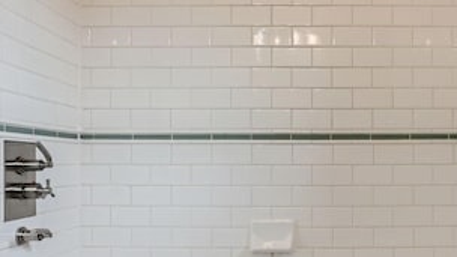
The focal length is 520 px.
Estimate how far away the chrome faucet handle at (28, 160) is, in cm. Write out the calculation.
Endpoints: (4, 157), (52, 158)
Physical span ≈ 15.9 cm
Span in pixels = √((52 - 4)² + (158 - 157)²) = 48 px
Distance = focal length × physical span / span in pixels = 520 × 15.9 / 48 = 172.2 cm
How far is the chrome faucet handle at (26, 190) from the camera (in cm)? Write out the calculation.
Endpoints: (4, 192), (52, 187)
Physical span ≈ 16.0 cm
Span in pixels = √((52 - 4)² + (192 - 187)²) = 48 px
Distance = focal length × physical span / span in pixels = 520 × 16.0 / 48 = 173.3 cm
